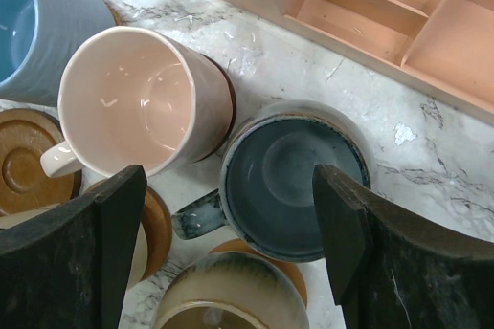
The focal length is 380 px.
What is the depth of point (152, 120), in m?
0.299
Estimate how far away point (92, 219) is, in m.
0.096
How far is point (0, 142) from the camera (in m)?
0.330
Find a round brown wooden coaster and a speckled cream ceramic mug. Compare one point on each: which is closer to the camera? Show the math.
Round brown wooden coaster: pixel (9, 183), depth: about 33.2 cm
Speckled cream ceramic mug: pixel (232, 302), depth: about 20.5 cm
Comparison: 20.5 < 33.2
Closer: speckled cream ceramic mug
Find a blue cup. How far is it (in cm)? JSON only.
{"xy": [15, 20], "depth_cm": 31.1}
